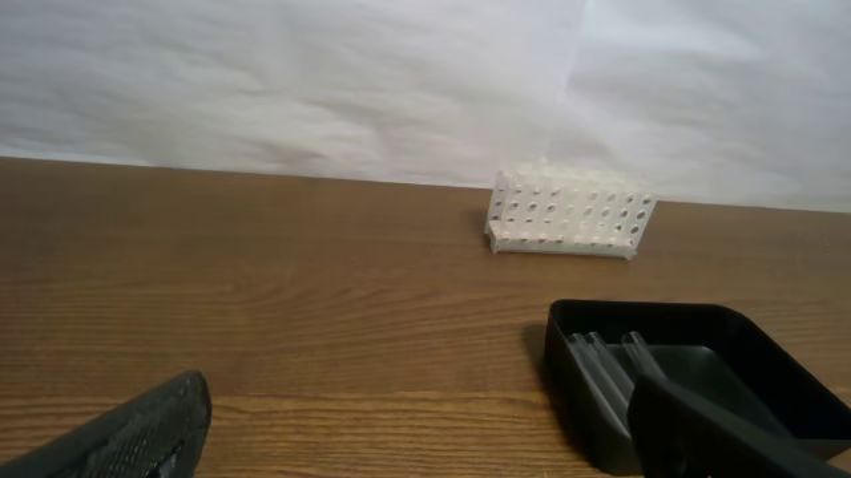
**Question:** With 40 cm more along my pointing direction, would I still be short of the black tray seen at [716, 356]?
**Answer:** No.

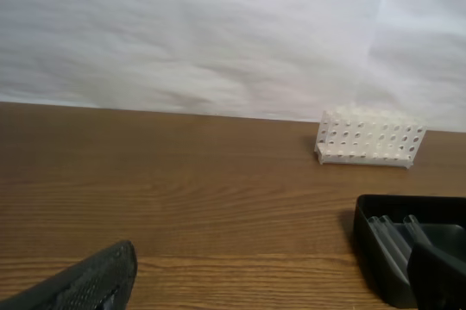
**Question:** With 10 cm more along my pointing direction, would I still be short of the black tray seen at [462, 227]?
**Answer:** Yes.

